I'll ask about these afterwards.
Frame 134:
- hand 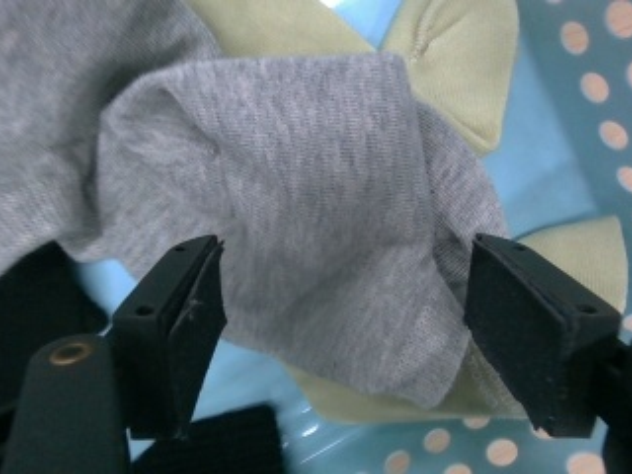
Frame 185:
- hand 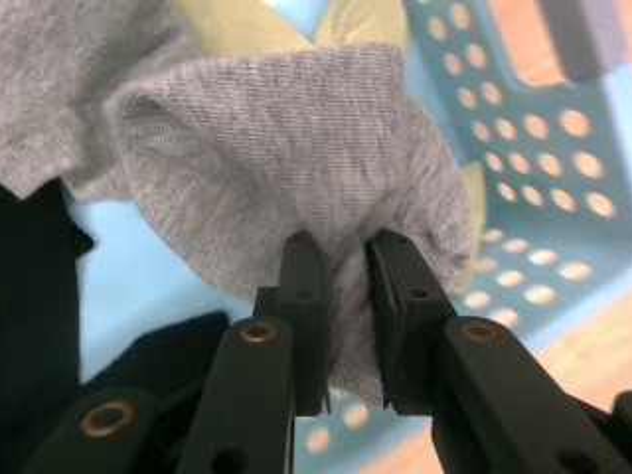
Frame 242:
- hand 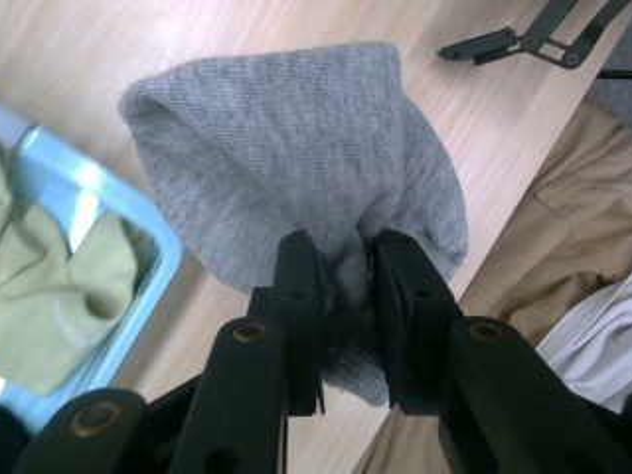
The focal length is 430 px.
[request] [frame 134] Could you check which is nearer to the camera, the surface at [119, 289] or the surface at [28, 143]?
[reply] surface at [28, 143]
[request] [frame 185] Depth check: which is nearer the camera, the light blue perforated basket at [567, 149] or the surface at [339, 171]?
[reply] surface at [339, 171]
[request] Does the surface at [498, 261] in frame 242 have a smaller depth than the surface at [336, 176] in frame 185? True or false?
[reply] false
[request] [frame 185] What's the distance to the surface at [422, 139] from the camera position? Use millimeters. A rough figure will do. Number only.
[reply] 106
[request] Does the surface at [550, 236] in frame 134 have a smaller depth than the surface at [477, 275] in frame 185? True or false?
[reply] true
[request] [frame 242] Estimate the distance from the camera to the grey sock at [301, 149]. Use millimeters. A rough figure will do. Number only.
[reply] 98
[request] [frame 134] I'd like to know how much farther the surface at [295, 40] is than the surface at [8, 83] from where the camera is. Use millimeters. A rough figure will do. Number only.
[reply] 33
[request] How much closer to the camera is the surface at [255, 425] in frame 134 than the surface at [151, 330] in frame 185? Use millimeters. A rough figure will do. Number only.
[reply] 41
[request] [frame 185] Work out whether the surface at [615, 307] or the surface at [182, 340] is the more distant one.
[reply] surface at [615, 307]
